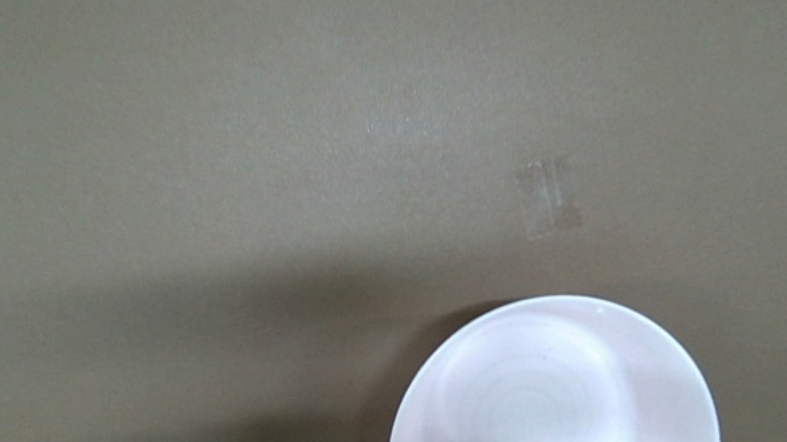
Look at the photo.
To sit at the horizontal centre of the frame, the small pale scrap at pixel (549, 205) should move left.
The translation of the small pale scrap at pixel (549, 205) that puts it where the white bowl at pixel (566, 402) is, in camera coordinates, is 0.9 centimetres to the right, 8.2 centimetres down and 0.8 centimetres forward.
